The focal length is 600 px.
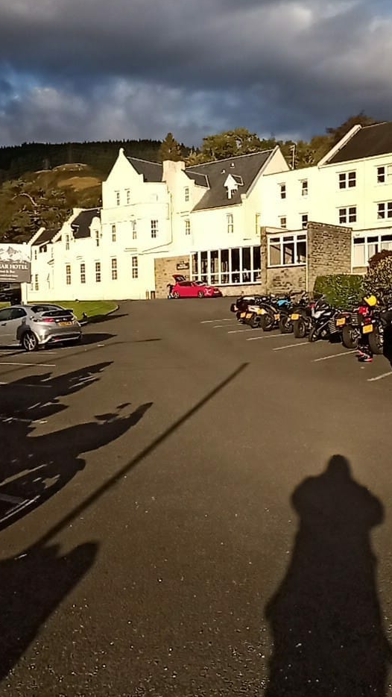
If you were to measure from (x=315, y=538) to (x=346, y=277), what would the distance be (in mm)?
25101

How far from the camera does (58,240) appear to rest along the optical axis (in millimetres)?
64470

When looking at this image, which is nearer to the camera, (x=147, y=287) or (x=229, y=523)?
(x=229, y=523)

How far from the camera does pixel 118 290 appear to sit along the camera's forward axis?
5719 cm

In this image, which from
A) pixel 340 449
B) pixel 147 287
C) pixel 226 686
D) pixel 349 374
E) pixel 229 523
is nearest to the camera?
pixel 226 686

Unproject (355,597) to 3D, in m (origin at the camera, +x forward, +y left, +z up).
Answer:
(3.85, -1.04, -1.61)

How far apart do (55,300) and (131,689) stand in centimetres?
6022

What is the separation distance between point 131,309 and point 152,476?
106 ft

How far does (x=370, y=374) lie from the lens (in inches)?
506

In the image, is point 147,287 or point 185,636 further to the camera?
point 147,287

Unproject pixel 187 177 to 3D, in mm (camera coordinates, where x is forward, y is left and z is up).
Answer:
(53892, 765, 15478)

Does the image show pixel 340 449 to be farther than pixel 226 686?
Yes

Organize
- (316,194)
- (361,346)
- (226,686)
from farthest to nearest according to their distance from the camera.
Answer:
(316,194) > (361,346) > (226,686)

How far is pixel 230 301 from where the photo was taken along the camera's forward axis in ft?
125

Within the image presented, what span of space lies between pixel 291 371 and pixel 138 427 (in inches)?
232

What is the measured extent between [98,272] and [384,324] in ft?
155

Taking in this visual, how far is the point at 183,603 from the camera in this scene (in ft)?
12.9

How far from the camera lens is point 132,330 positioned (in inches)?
1005

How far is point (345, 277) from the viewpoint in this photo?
94.9ft

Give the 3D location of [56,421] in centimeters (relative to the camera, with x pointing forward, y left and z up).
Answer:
(942, 217, -113)

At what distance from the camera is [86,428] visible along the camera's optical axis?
8.80m

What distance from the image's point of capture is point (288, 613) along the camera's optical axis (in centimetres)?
372

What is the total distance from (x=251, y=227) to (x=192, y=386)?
37.2 metres
